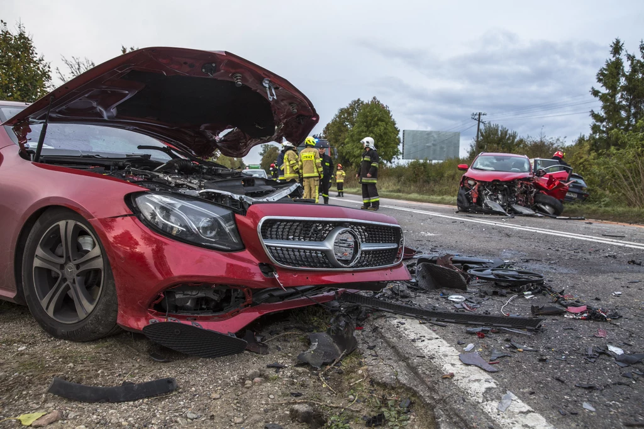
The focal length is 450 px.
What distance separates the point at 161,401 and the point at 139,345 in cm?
60

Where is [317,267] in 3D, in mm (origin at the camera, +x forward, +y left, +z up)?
(2477, 26, -292)

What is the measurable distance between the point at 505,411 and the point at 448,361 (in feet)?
1.52

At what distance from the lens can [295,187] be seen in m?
3.59

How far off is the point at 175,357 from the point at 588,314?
2.60 m

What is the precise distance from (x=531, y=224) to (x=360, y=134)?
42432 mm

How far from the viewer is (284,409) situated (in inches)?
72.7

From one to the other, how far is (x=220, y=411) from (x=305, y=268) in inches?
33.7

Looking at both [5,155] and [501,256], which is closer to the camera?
[5,155]

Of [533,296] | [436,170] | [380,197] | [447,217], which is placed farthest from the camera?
[436,170]

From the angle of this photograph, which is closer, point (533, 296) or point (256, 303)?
point (256, 303)

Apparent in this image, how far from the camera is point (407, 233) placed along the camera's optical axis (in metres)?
7.21

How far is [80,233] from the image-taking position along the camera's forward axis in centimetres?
238

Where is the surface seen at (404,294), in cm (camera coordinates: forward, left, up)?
(355, -65, -63)

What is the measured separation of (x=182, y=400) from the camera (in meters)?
1.90

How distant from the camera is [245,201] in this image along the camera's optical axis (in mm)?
2453

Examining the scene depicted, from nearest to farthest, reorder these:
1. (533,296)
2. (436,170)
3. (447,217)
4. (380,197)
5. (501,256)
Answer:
(533,296) → (501,256) → (447,217) → (380,197) → (436,170)

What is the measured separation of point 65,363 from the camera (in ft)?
7.07

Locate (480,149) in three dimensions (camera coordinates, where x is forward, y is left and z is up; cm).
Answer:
(3628, -1294, 530)

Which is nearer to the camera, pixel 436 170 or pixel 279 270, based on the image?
pixel 279 270

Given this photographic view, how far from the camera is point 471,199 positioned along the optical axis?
11.4 meters

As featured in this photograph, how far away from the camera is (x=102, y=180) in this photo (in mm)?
2381

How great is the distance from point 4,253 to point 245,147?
2326 mm
